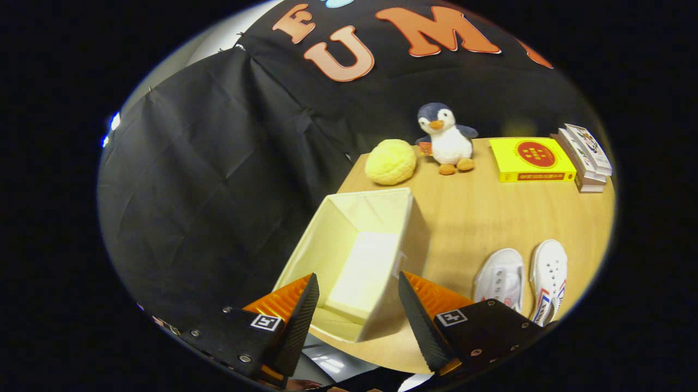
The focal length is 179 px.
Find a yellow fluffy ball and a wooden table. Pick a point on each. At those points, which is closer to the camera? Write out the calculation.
Yellow fluffy ball: pixel (390, 161), depth ≈ 48.3 cm
Wooden table: pixel (469, 218), depth ≈ 33.7 cm
Compare the depths: 33.7 < 48.3
Answer: wooden table
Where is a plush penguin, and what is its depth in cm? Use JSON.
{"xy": [445, 137], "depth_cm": 40.3}
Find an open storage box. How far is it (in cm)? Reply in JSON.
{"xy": [360, 256], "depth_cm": 41.4}
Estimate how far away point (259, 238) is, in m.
0.775
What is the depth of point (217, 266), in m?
0.598
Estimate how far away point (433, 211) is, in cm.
40.6
